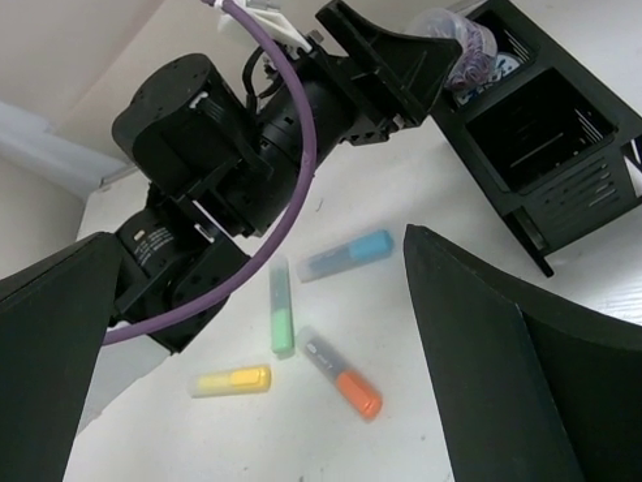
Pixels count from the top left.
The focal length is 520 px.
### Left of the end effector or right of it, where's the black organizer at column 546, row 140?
right

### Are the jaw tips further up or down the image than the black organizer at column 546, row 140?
down

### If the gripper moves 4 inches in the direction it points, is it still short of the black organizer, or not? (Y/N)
Y

